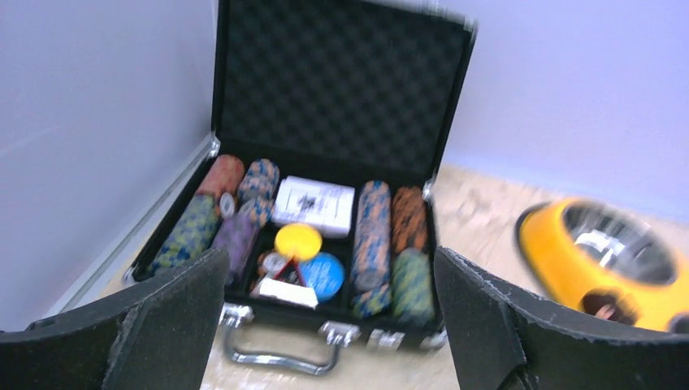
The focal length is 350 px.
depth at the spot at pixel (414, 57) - 0.42 m
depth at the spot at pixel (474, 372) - 0.10 m
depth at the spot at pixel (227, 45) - 0.42 m
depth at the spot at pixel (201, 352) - 0.12 m
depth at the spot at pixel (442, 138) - 0.45 m
